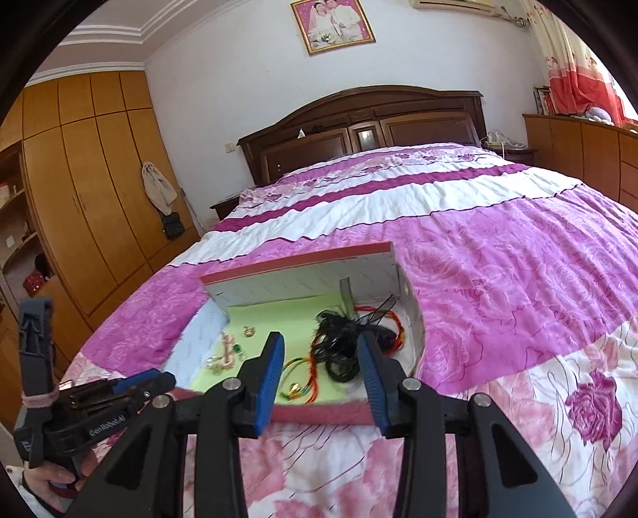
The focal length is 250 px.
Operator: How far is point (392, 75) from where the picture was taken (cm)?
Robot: 133
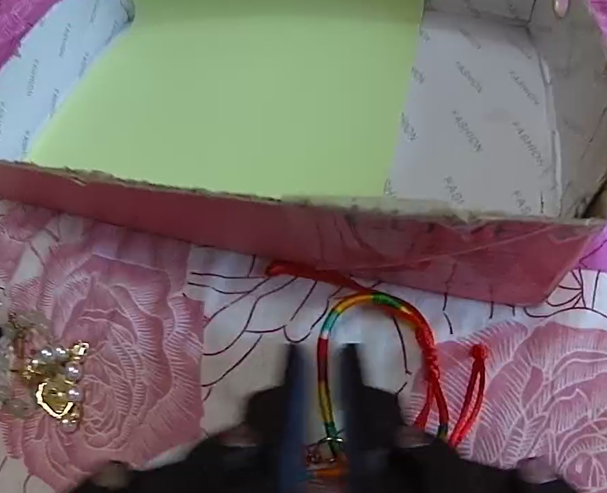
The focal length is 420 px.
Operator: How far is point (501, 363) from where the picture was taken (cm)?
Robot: 11
